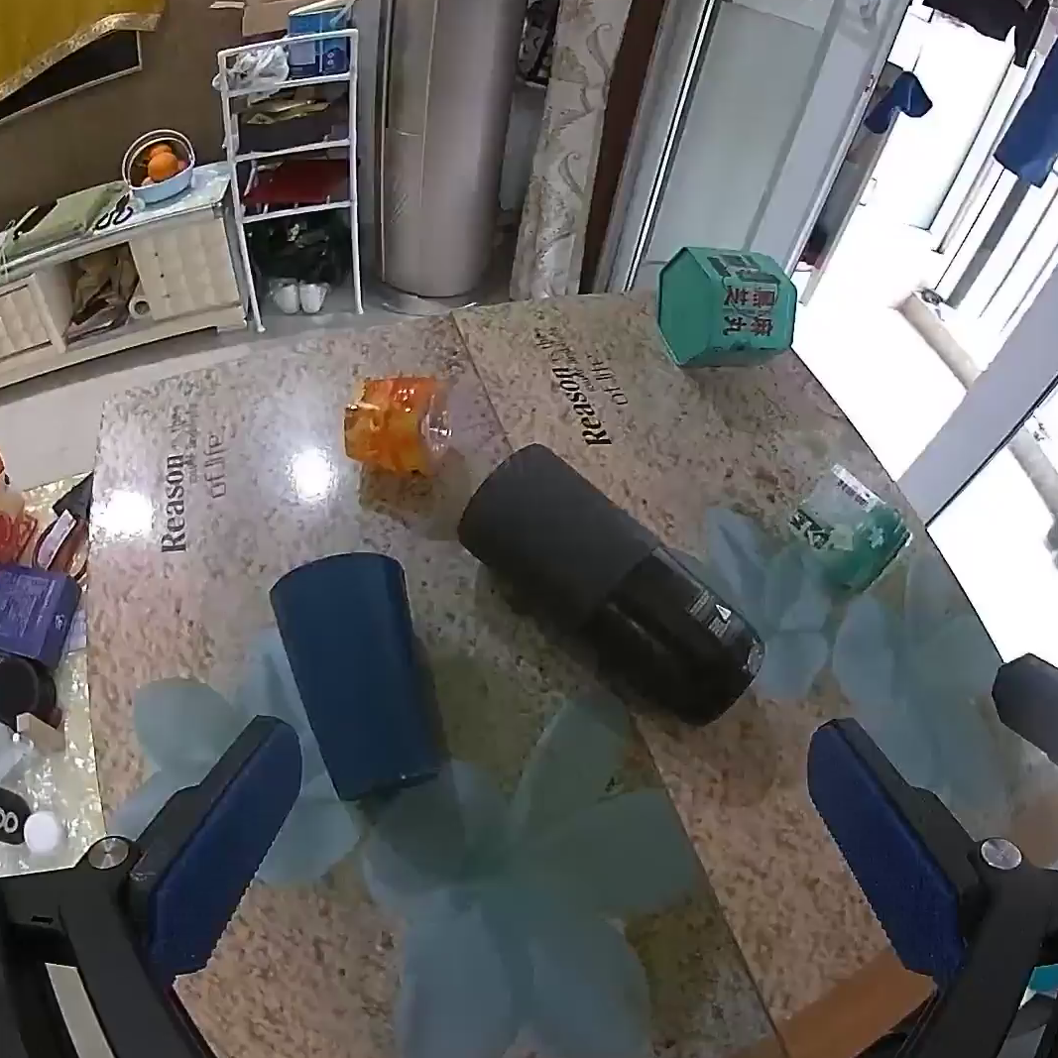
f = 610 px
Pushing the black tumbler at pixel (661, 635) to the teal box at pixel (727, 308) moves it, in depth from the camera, farther
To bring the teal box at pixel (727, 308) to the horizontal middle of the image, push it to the left.
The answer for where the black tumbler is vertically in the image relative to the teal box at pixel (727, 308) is down.
